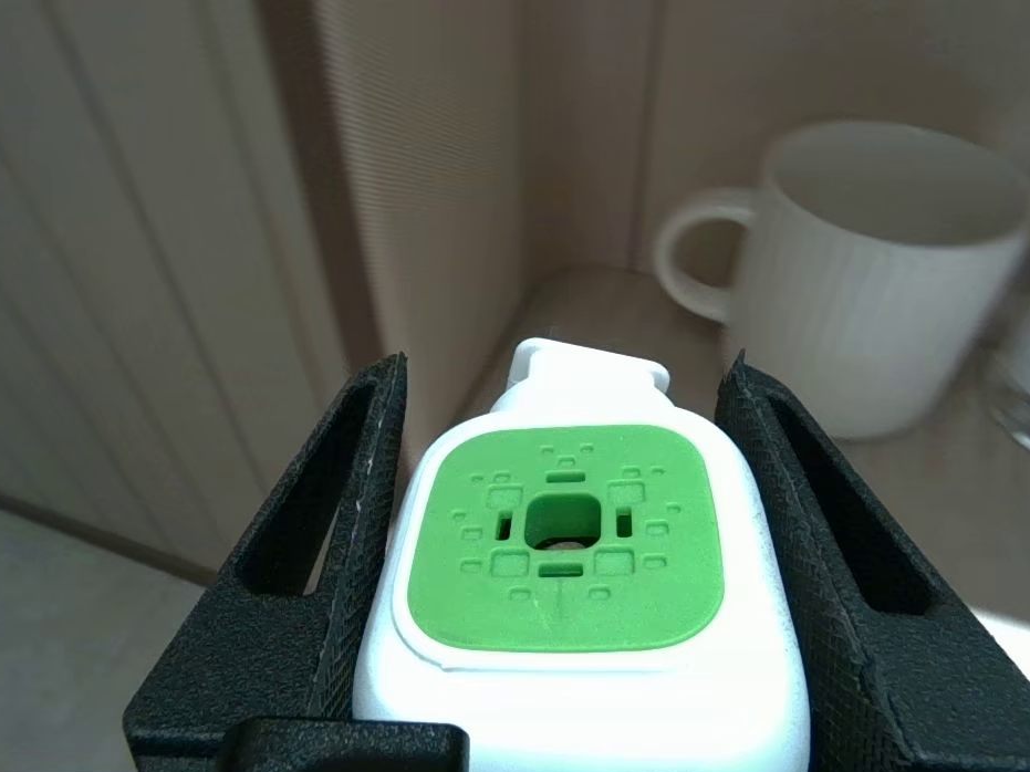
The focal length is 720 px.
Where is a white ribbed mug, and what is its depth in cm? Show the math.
Position in the image: (891, 217)
Edge pixels: (759, 188), (975, 337)
Size in the image = sqrt((975 - 759)^2 + (337 - 188)^2) = 262 px
Actual size: about 9.7 cm
Distance = focal length * actual size / size in the image = 720 * 9.7 / 262 = 26.7 cm
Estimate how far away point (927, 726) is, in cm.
6.1
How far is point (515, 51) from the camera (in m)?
0.289
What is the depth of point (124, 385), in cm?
78.8
